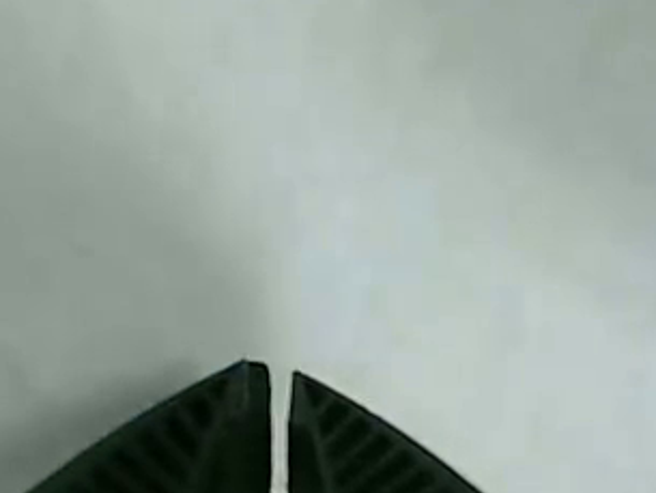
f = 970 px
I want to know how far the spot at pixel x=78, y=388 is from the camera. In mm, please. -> 128
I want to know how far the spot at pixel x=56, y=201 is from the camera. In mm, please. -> 128
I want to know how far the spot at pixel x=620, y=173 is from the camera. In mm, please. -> 144
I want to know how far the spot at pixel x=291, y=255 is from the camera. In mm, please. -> 134
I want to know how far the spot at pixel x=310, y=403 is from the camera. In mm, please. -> 119
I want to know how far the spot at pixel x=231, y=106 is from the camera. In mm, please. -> 132
